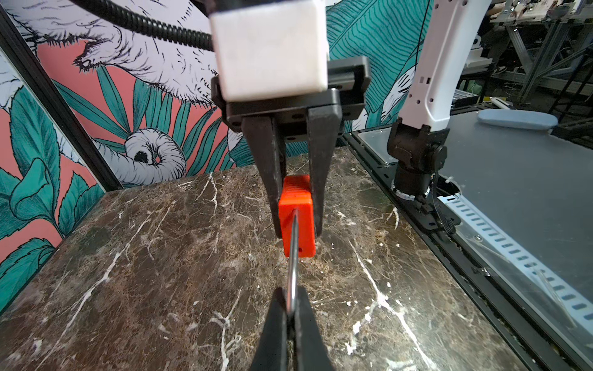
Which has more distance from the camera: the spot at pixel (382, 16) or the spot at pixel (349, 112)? the spot at pixel (382, 16)
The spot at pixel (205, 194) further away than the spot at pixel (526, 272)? yep
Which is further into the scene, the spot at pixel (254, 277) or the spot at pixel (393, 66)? the spot at pixel (393, 66)
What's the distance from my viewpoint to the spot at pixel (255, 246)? 38.8 cm
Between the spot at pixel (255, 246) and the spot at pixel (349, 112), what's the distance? 31.3 cm
